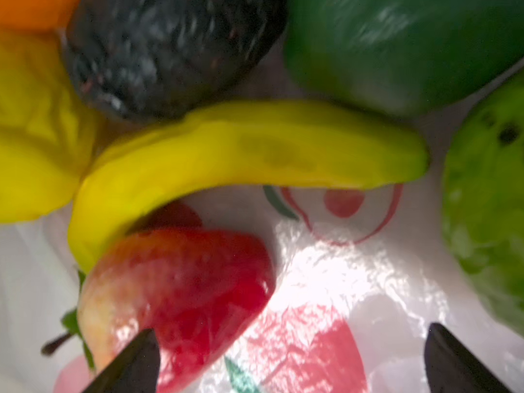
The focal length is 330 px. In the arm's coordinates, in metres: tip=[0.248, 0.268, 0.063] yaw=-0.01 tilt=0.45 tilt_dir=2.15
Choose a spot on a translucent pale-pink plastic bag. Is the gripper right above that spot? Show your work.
Translucent pale-pink plastic bag: pixel (317, 269)
Where the gripper would land: (313, 263)
Offset right in the image: about 0.002 m
Offset up in the image: about -0.002 m
Image right, in the arm's axes = (cos(yaw), sin(yaw)) = (cos(-0.01), sin(-0.01)) = (1.000, -0.010)
Image up, in the arm's axes = (-sin(yaw), cos(yaw)) = (0.010, 1.000)
Move = offset right * image right + offset up * image up = 0.002 * (1.000, -0.010) + (-0.002) * (0.010, 1.000) = (0.002, -0.002) m
New position = tip + move = (0.248, 0.268) + (0.002, -0.002) = (0.250, 0.266) m
Length of the move = sqrt(0.002^2 + (-0.002)^2) = 0.003 m
Lined up (within 0.02 m)? 0.003 < 0.02, so yes
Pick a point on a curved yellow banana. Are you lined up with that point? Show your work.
Curved yellow banana: pixel (241, 153)
Where the gripper would land: (313, 263)
Offset right in the image: about -0.017 m
Offset up in the image: about 0.048 m
Image right, in the arm's axes = (cos(yaw), sin(yaw)) = (cos(-0.01), sin(-0.01)) = (1.000, -0.010)
Image up, in the arm's axes = (-sin(yaw), cos(yaw)) = (0.010, 1.000)
Move = offset right * image right + offset up * image up = -0.017 * (1.000, -0.010) + 0.048 * (0.010, 1.000) = (-0.017, 0.048) m
New position = tip + move = (0.248, 0.268) + (-0.017, 0.048) = (0.231, 0.316) m
Length of the move = sqrt((-0.017)^2 + 0.048^2) = 0.051 m
Lined up (within 0.02 m)? 0.051 >= 0.02, so no
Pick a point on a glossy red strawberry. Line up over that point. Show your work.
Glossy red strawberry: pixel (182, 284)
Where the gripper would land: (313, 263)
Offset right in the image: about -0.039 m
Offset up in the image: about 0.006 m, after correcting for the viewing angle (in raw pixels, the point is below the landing spot)
Image right, in the arm's axes = (cos(yaw), sin(yaw)) = (cos(-0.01), sin(-0.01)) = (1.000, -0.010)
Image up, in the arm's axes = (-sin(yaw), cos(yaw)) = (0.010, 1.000)
Move = offset right * image right + offset up * image up = -0.039 * (1.000, -0.010) + 0.006 * (0.010, 1.000) = (-0.039, 0.006) m
New position = tip + move = (0.248, 0.268) + (-0.039, 0.006) = (0.209, 0.274) m
Length of the move = sqrt((-0.039)^2 + 0.006^2) = 0.039 m
Lined up to begin with (within 0.02 m)? 0.039 >= 0.02, so no
